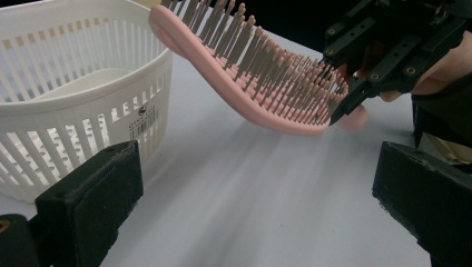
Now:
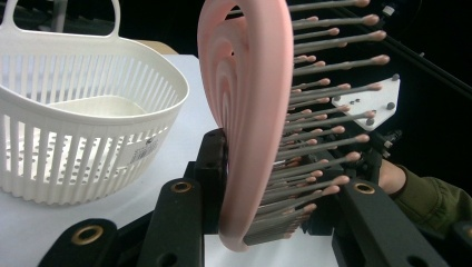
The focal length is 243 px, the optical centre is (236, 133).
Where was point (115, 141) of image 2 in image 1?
[94, 122]
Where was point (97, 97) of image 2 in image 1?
[86, 76]
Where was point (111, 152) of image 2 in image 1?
[98, 136]
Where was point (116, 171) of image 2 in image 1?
hidden
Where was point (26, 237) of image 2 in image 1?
hidden
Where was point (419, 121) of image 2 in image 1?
out of view
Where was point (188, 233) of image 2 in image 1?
on the gripper
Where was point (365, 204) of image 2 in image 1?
on the gripper
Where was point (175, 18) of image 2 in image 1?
out of view
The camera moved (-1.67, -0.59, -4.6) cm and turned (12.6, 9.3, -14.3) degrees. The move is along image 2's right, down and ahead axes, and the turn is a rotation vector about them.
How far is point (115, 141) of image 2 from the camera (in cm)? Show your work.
Match in image 1: (94, 122)
Lens distortion: small
Corrected for the turn = (94, 122) rotated by (-12.6, -9.3, 14.3) degrees = (37, 133)
Parallax in x = 37 − 115 = -78 px
Pixels from centre = 37 − 236 = -199 px
Depth = (focal length × move right − pixels from centre × move ahead) / parallax = (243 × (-1.67) − (-199) × (-4.6)) / (-78) = (-405.81 − 915.4) / (-78) = -1321.21 / (-78) = 16.9 cm
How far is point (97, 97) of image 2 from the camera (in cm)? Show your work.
Match in image 1: (86, 76)
Lens distortion: small
Corrected for the turn = (86, 76) rotated by (-12.6, -9.3, 14.3) degrees = (49, 84)
Parallax in x = 49 − 97 = -48 px
Pixels from centre = 49 − 236 = -187 px
Depth = (focal length × move right − pixels from centre × move ahead) / parallax = (243 × (-1.67) − (-187) × (-4.6)) / (-48) = (-405.81 − 860.2) / (-48) = -1266.01 / (-48) = 26.4 cm
